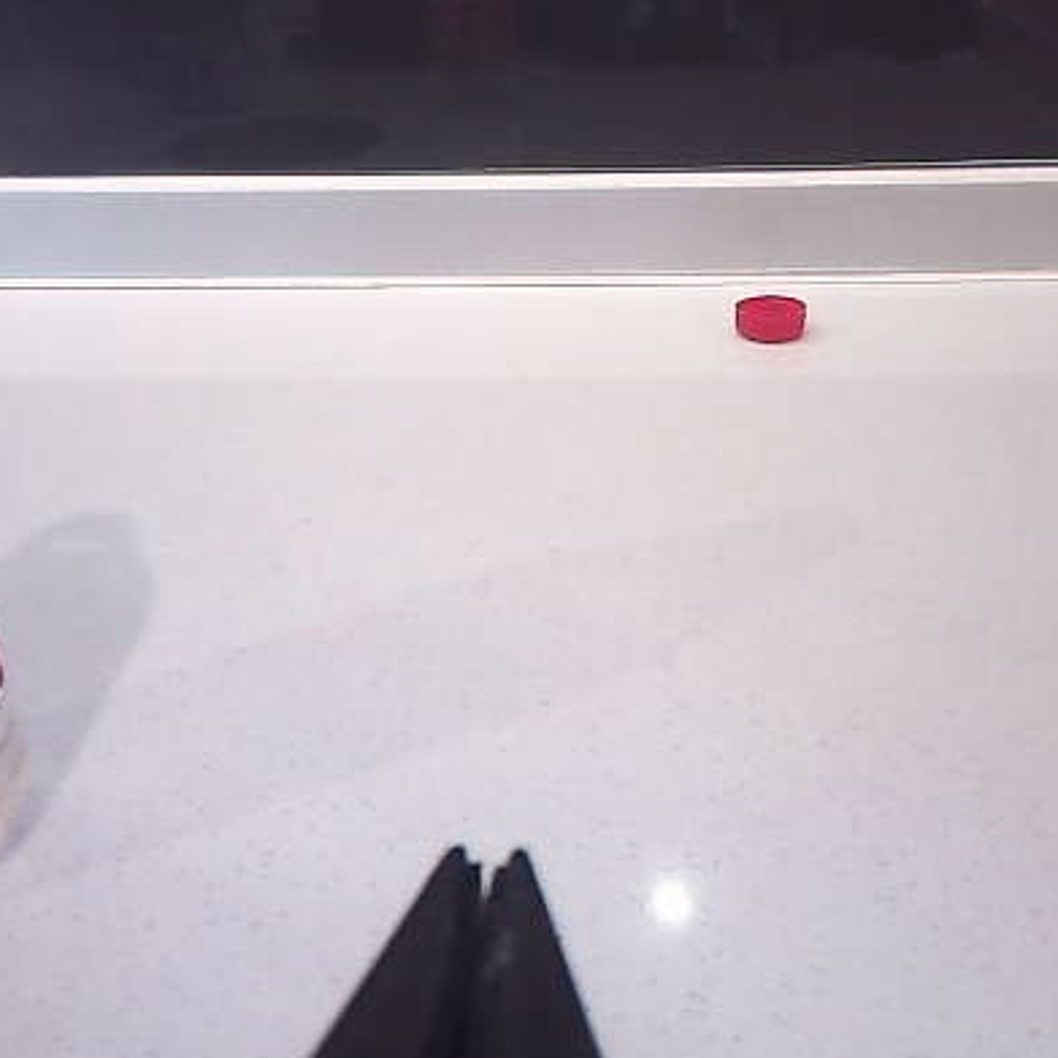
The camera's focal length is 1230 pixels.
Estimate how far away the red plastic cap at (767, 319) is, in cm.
56.1
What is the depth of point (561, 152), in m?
0.644
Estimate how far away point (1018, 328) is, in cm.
57.3
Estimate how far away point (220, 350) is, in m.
0.564
